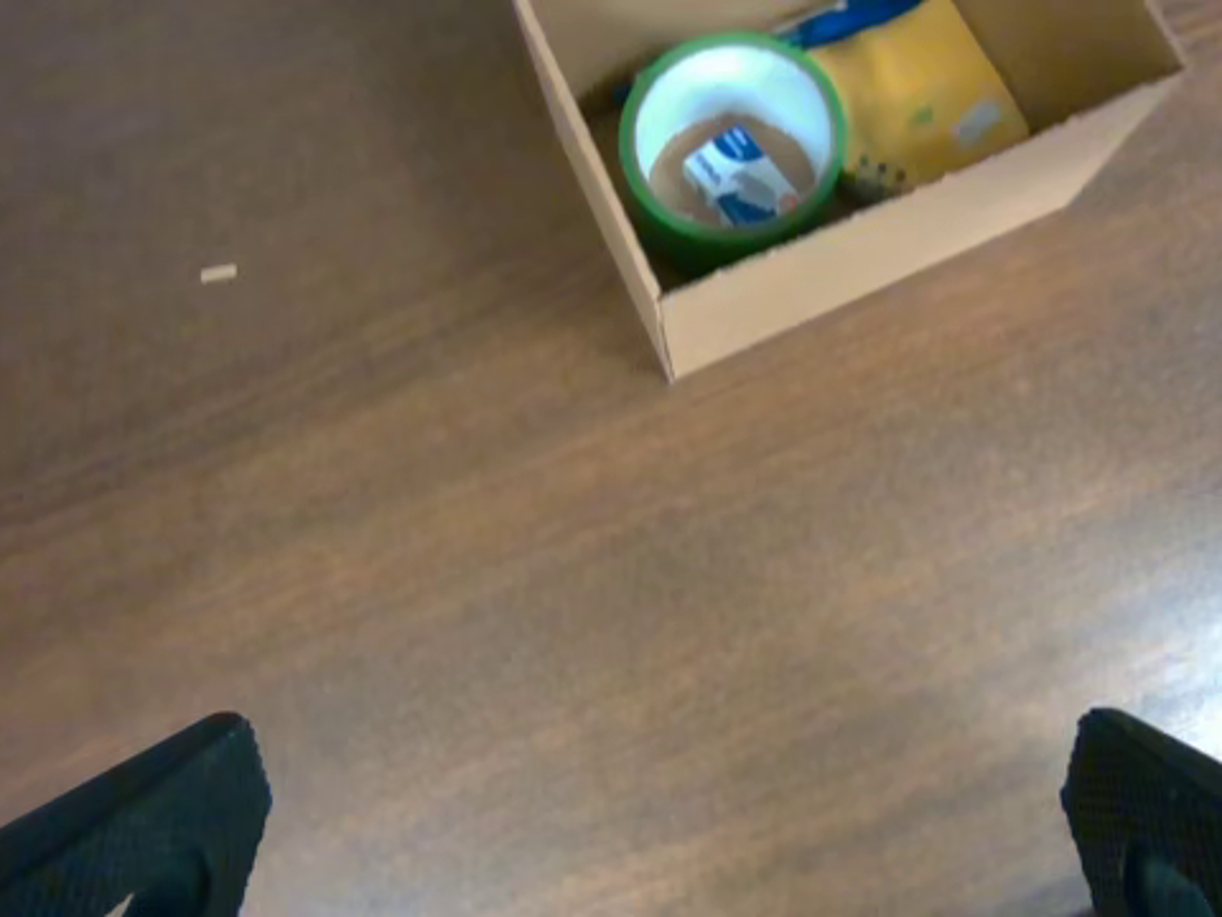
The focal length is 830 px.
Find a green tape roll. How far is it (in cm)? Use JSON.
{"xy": [729, 75], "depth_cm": 34.1}
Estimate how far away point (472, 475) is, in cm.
36.2
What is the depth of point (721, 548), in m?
0.351
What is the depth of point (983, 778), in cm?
33.1
